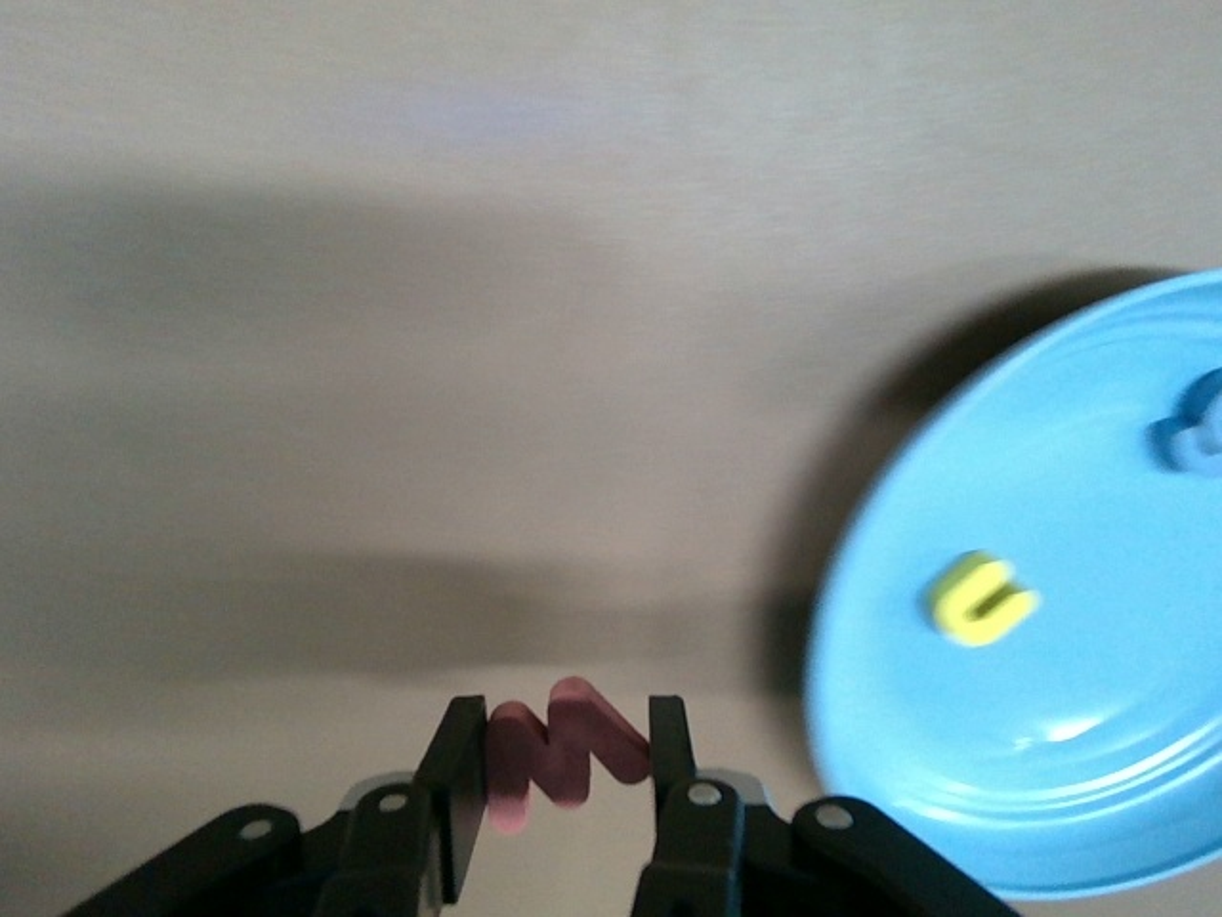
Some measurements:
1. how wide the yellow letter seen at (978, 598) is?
Around 2.8 cm
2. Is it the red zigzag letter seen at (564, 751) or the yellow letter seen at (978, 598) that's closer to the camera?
The red zigzag letter
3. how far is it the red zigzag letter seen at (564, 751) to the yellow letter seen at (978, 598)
Around 13.2 cm
